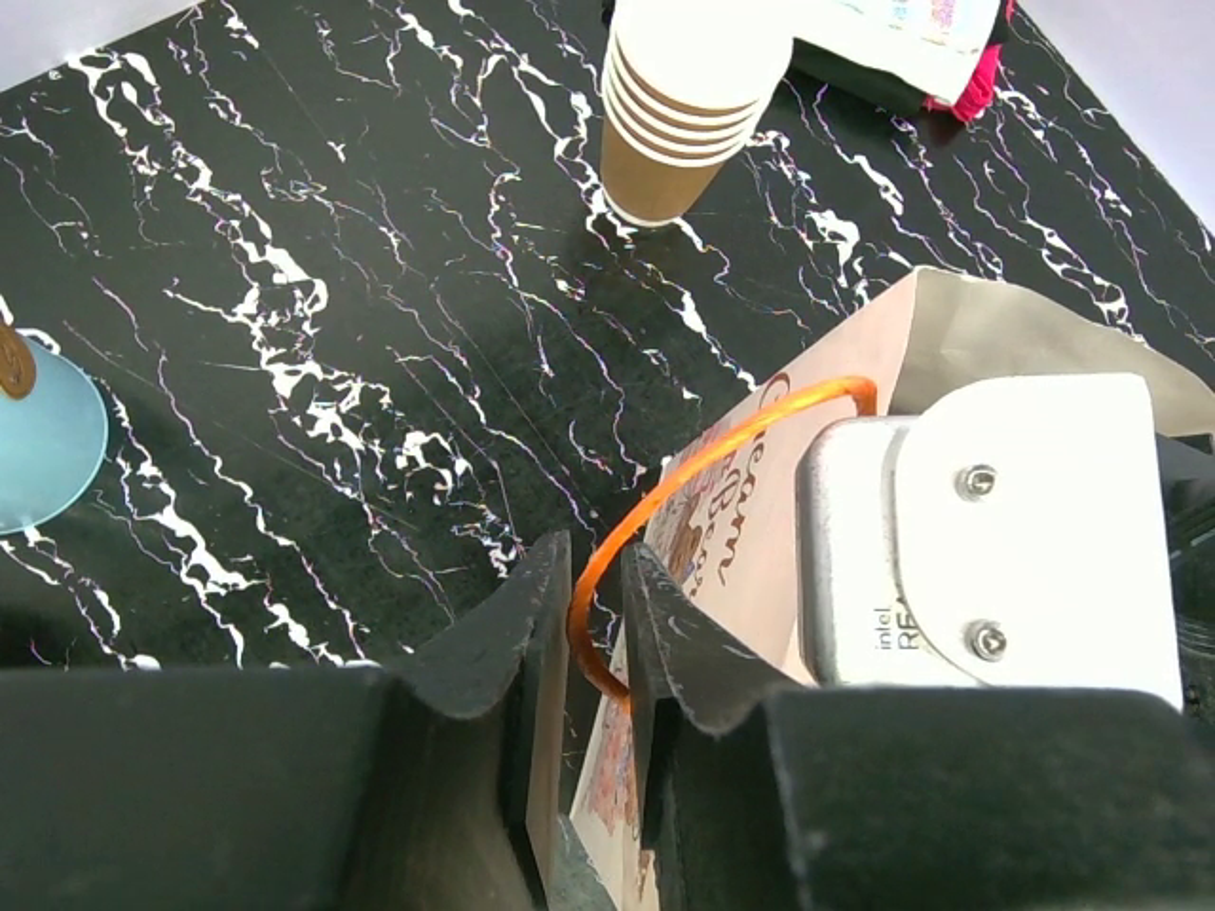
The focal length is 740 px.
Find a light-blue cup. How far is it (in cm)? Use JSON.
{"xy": [52, 427], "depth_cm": 35.8}
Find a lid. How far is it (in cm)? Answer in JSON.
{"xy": [714, 55], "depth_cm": 35.1}
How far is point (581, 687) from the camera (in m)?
0.423
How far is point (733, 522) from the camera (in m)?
0.272
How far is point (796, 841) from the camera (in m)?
0.035
